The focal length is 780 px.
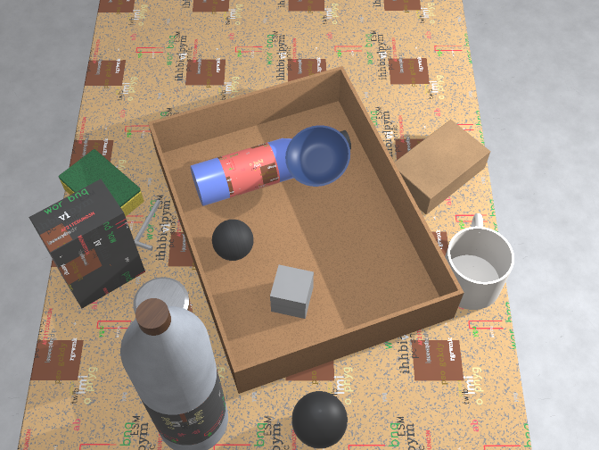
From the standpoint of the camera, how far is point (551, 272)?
1.820 m

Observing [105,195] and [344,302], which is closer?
[105,195]

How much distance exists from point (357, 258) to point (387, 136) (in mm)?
220

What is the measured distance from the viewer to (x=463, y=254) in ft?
3.540

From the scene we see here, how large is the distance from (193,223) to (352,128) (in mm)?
288

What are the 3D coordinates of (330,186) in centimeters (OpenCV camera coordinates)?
(4.5, -5.7, 114.1)

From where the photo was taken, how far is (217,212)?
3.666 feet

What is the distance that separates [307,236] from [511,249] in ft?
0.905

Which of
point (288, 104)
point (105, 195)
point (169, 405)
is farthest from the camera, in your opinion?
point (288, 104)

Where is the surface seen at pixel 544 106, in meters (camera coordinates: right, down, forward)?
(0.647, -0.312, 2.074)

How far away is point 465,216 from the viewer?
1.117 meters

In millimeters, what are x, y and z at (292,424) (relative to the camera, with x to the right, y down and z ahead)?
(-8, 236, 923)

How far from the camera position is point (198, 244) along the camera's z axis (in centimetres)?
109.1

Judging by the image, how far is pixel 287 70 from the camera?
4.138ft

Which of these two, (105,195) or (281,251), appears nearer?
(105,195)

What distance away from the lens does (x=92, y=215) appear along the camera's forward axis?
3.070 ft

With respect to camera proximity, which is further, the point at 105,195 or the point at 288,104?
the point at 288,104

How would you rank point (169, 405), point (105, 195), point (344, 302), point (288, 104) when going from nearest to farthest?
1. point (169, 405)
2. point (105, 195)
3. point (344, 302)
4. point (288, 104)

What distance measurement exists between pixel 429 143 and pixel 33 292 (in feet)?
3.530

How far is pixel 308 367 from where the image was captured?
0.994m

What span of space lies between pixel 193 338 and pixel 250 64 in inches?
25.17

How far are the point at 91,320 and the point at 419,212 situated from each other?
0.458 m

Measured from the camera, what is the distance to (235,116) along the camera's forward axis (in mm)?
1164
